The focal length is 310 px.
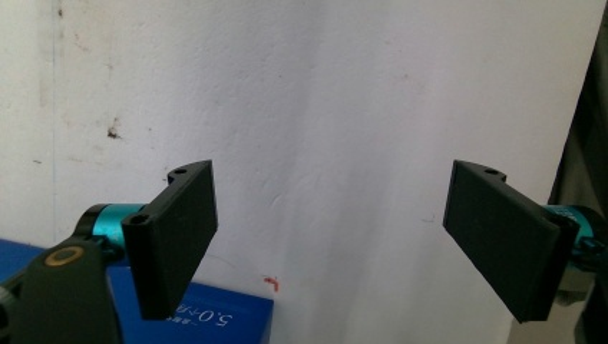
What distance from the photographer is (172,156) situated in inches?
7.50

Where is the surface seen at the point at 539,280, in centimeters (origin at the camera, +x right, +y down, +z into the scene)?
(4.7, 2.1, 6.1)

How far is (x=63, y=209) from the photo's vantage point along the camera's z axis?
20.5cm

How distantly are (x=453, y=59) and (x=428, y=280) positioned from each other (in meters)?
0.127

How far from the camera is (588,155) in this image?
200 millimetres

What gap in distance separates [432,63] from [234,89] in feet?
0.363

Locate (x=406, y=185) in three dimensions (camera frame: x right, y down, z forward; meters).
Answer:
(0.059, 0.008, 0.178)

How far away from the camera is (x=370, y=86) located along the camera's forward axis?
0.564 feet

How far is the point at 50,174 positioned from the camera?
7.93 inches

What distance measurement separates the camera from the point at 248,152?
7.28 inches

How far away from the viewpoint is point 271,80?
17.7 cm

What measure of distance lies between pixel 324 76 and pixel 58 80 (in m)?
0.165

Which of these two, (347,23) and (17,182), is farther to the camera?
(17,182)

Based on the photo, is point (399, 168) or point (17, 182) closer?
point (399, 168)

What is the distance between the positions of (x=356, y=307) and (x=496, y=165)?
0.384 feet

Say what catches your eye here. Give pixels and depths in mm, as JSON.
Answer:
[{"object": "blue printed box", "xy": [215, 318], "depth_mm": 169}]

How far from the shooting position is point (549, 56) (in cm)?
16.1

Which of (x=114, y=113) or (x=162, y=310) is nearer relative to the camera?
(x=162, y=310)
